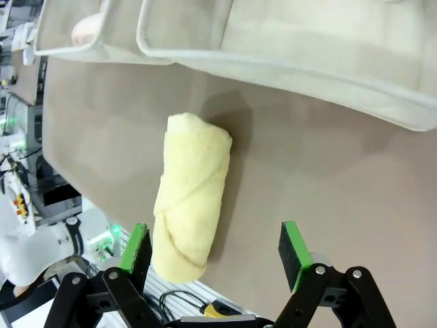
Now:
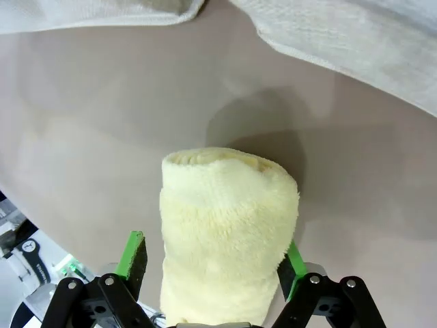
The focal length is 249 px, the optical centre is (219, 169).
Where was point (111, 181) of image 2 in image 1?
[142, 151]
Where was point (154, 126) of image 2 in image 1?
[165, 118]
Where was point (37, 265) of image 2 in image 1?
[75, 235]
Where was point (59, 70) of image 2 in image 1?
[121, 89]
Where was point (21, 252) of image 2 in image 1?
[64, 223]
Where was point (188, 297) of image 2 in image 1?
[159, 183]
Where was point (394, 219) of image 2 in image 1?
[278, 162]
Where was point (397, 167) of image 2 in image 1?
[272, 129]
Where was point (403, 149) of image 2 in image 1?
[274, 120]
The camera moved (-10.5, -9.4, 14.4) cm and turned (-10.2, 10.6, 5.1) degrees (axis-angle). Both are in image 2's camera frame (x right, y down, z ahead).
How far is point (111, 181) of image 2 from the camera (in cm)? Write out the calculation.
In image 1: (142, 151)
Lens distortion: too large to triangulate
Depth by eye ≈ 21.6 cm
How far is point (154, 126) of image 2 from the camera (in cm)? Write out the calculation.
In image 1: (165, 118)
Lens distortion: small
With the camera's turn undone = (165, 118) rotated by (10.2, -10.6, -5.1) degrees = (102, 72)
Parallax in y = 72 - 126 = -54 px
Pixels from centre = 72 - 169 = -97 px
Depth = (focal length · move down - pixels from centre · move ahead) / parallax = (249 · (-9.4) - (-97) · 14.4) / (-54) = (-2340.6 - (-1396.8)) / (-54) = -943.8 / (-54) = 17.5 cm
